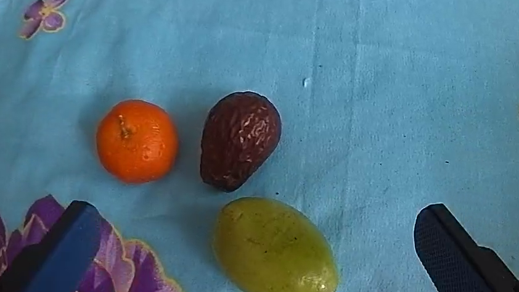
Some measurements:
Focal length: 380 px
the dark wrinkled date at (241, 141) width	31 millimetres.
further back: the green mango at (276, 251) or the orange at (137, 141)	The orange.
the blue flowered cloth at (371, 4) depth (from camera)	211 millimetres.
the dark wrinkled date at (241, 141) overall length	45 millimetres.
